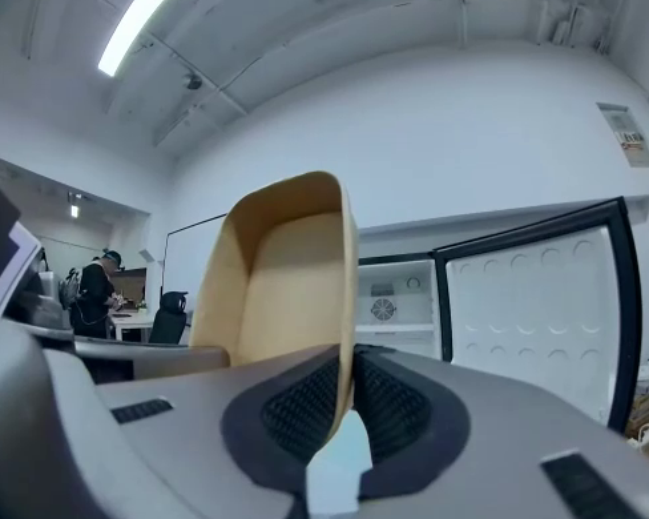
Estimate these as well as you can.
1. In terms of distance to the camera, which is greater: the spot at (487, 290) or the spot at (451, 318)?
spot at (451, 318)
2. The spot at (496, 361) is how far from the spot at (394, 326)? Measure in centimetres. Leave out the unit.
32.5
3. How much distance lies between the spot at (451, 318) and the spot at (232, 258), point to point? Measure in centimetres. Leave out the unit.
45.9
